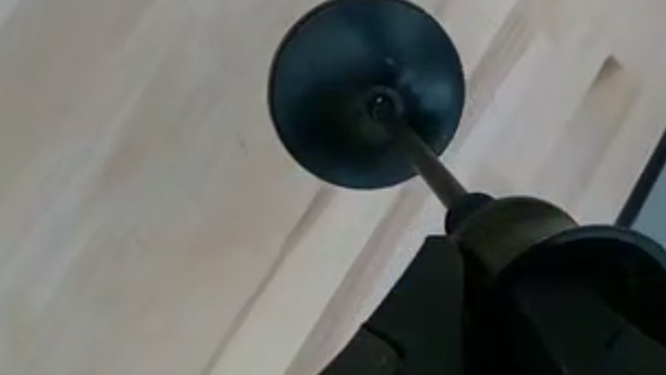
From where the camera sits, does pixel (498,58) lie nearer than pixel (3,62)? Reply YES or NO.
NO
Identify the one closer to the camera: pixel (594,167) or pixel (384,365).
pixel (384,365)
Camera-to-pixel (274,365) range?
43.7 centimeters
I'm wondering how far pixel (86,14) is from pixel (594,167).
36.9 centimeters
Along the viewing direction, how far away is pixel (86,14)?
35.6 centimeters
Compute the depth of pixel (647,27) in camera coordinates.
52.3 centimeters
